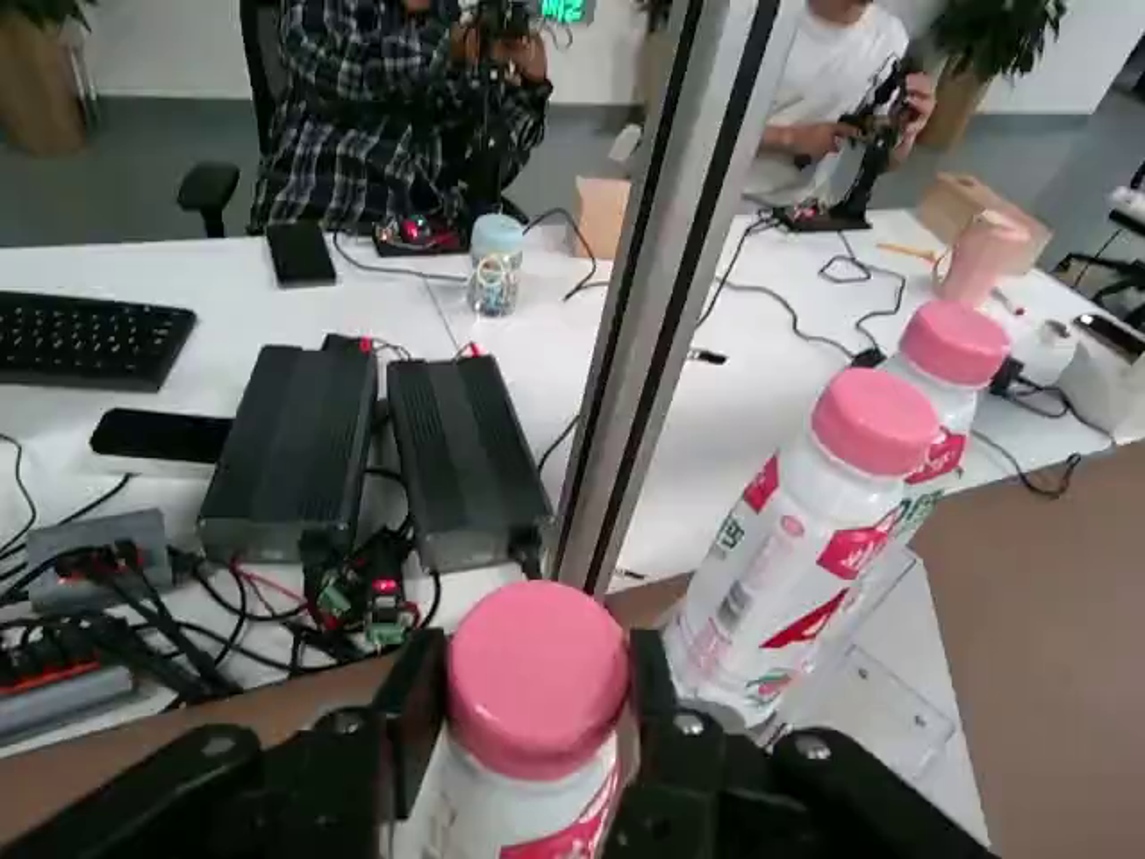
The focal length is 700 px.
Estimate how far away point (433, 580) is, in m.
0.629
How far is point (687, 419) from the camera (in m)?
0.867
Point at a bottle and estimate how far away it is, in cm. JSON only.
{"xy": [816, 514], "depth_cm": 25.3}
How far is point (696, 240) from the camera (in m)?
0.336
